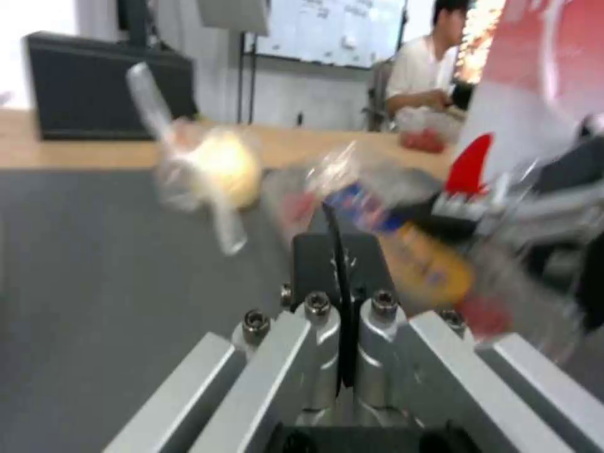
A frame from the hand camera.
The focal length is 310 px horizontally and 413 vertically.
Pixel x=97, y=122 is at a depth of 42 cm.
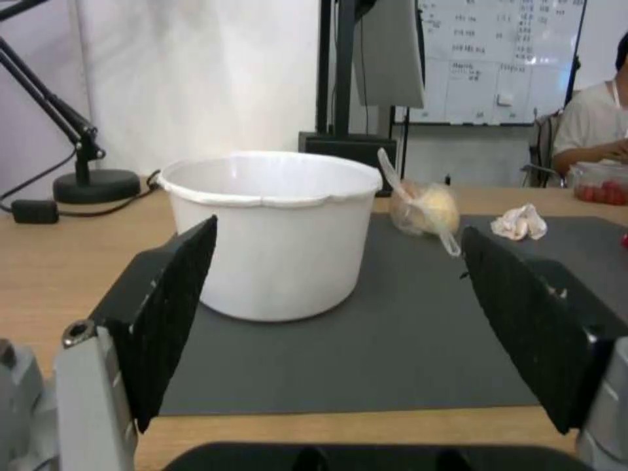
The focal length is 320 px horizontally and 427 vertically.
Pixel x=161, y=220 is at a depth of 51 cm.
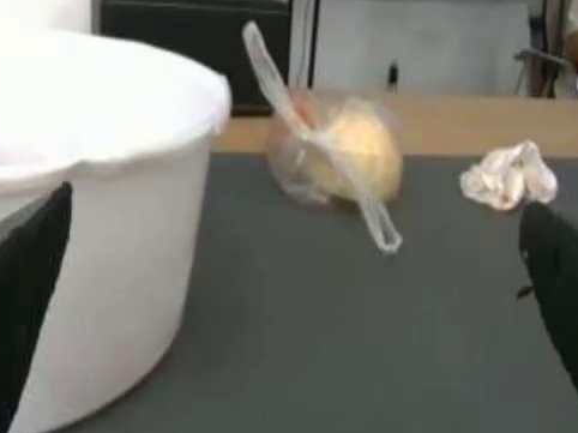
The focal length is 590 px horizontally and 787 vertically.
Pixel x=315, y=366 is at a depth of 29 cm.
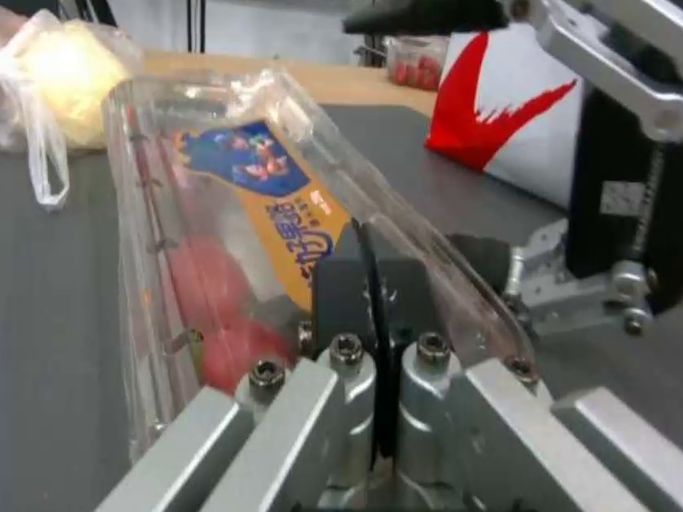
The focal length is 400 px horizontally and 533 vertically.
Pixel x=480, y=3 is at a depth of 12 cm.
